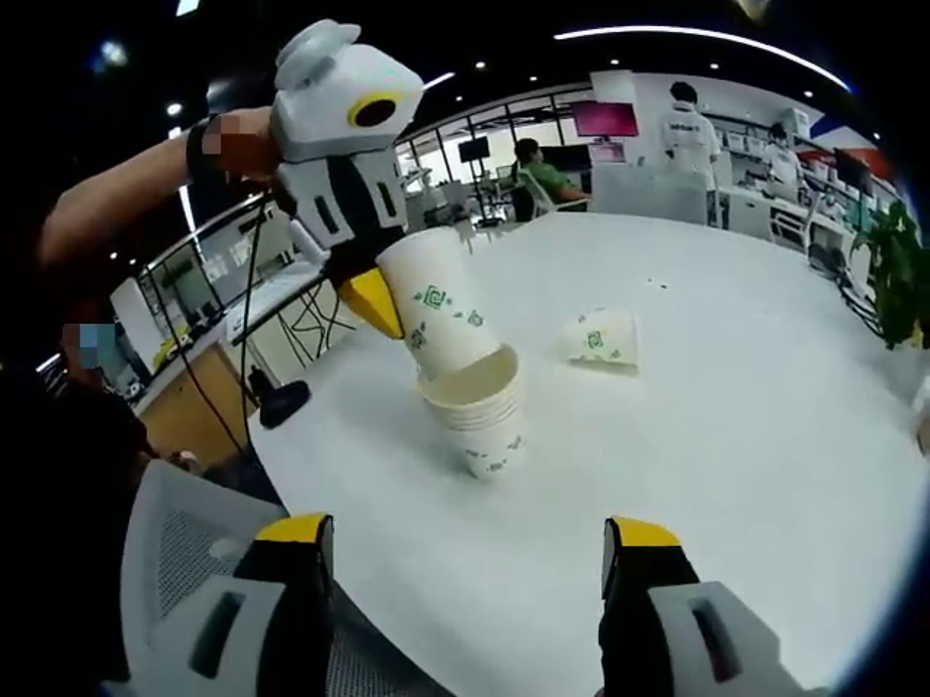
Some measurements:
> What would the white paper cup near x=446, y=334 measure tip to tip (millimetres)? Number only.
85
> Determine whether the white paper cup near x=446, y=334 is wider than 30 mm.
yep
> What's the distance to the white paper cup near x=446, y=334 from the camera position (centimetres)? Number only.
17.8
